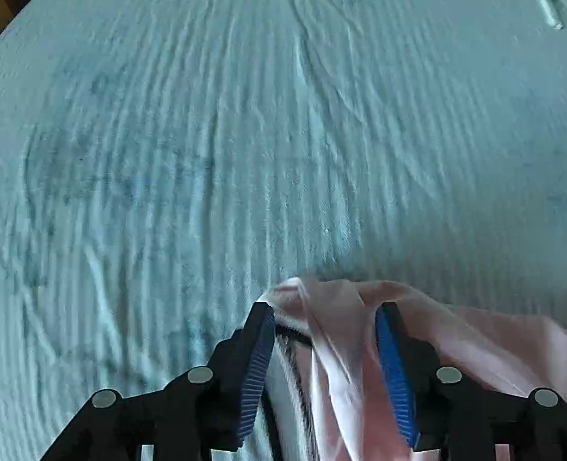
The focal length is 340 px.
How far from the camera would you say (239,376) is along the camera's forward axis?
77 mm

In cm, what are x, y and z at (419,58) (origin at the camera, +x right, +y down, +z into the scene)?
(8.8, -11.4, 19.0)

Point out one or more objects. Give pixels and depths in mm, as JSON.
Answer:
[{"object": "pale pink garment", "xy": [562, 361], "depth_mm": 121}, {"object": "light blue bed sheet", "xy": [263, 115], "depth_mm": 175}]

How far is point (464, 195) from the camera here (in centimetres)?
16.4

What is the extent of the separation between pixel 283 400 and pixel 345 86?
16.5 centimetres

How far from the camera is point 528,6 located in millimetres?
224

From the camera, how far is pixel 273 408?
128mm

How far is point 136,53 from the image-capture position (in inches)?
7.39

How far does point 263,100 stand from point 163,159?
63mm

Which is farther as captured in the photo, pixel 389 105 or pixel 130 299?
pixel 389 105

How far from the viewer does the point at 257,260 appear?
0.507 feet

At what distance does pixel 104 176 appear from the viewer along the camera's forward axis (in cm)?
16.5

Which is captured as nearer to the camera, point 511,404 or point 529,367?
point 511,404

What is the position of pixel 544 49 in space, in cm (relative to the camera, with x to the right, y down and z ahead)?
(23.2, -16.5, 20.5)

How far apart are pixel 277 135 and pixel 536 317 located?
0.166 metres

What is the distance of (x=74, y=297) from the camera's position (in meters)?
0.148

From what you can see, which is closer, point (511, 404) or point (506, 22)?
point (511, 404)

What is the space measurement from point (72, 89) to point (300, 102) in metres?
0.154
